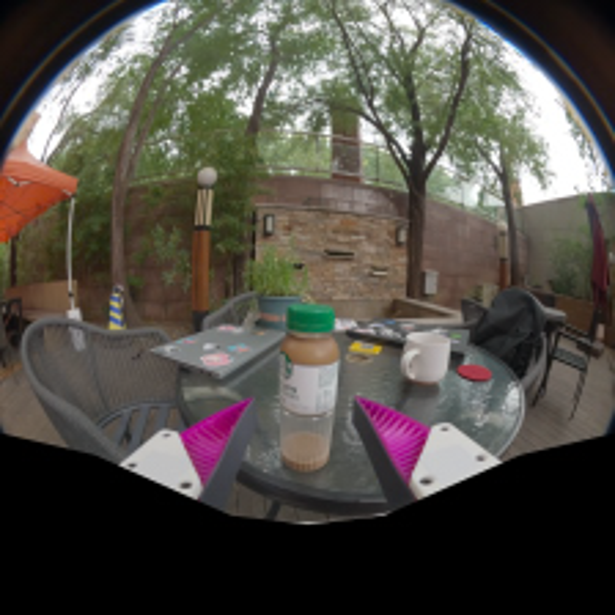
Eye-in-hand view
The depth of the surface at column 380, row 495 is 15.9 cm.
